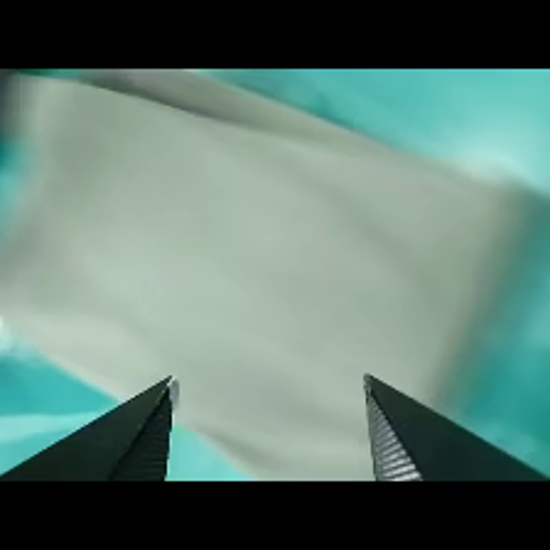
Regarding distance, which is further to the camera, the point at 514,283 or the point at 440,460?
the point at 514,283

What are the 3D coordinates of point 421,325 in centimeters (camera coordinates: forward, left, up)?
(24.6, -8.0, -0.9)

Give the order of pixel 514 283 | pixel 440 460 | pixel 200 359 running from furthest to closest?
pixel 200 359 > pixel 514 283 > pixel 440 460

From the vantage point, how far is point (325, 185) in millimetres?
270

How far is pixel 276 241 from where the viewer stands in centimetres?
28.4

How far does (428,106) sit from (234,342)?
0.146 m

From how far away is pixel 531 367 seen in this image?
222mm

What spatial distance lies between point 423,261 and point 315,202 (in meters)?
0.060

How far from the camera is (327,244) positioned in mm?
270

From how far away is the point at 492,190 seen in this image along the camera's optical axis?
230 millimetres

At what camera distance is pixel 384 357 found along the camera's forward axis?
25.6cm

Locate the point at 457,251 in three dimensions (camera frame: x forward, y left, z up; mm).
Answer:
(238, -93, 23)

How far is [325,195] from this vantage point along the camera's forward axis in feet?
0.885

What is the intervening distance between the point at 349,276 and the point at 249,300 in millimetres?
56

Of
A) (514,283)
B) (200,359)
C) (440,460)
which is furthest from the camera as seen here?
(200,359)

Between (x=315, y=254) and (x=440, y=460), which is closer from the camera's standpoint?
(x=440, y=460)

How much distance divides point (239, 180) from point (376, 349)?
113 mm

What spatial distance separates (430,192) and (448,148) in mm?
19

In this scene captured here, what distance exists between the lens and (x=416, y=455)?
121mm

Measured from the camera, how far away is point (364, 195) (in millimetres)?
259

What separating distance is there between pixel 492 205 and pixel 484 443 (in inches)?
5.64

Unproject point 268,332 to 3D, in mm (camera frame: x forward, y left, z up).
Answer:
(287, -15, -14)
